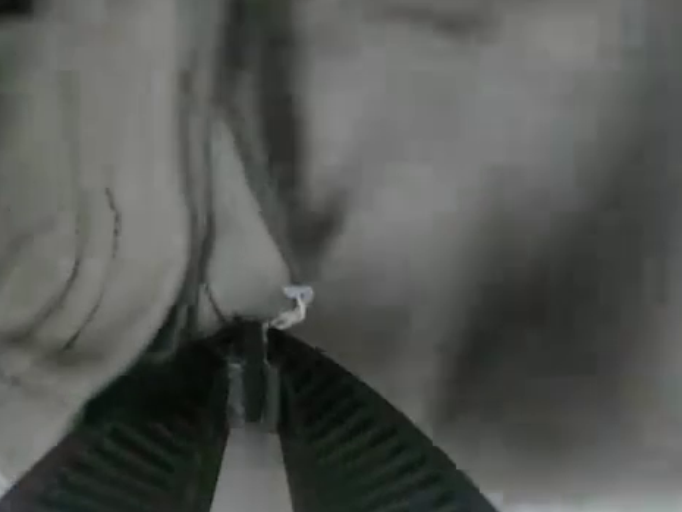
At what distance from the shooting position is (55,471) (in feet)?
0.283

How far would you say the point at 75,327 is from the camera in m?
0.116

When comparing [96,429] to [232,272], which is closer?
[96,429]

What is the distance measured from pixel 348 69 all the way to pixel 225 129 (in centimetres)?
2.5

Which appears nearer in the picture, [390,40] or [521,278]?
[390,40]

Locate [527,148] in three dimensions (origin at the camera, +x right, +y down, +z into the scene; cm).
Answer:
(3.6, -2.1, 13.1)

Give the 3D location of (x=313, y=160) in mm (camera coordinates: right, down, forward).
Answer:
(-5, -18, 127)

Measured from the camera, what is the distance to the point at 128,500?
8.4 cm

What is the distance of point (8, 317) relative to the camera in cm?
11.6

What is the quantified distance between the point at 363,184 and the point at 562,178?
1.56 inches

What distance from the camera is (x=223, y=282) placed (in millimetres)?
123

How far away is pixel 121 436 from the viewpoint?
0.095 meters

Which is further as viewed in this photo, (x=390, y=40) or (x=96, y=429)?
(x=390, y=40)

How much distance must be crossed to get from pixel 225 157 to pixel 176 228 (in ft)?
0.051

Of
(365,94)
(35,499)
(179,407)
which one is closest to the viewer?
(35,499)

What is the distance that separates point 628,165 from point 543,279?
0.028 m

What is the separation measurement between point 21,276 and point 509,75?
0.315ft

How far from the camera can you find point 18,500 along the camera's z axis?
8.1cm

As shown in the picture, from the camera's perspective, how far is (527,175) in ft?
0.437

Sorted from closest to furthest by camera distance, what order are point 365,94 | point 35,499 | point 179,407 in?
point 35,499, point 179,407, point 365,94

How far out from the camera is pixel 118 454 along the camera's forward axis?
0.092 meters

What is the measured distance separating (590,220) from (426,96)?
0.144 feet

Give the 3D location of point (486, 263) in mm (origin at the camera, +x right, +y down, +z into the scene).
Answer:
(30, 1, 141)
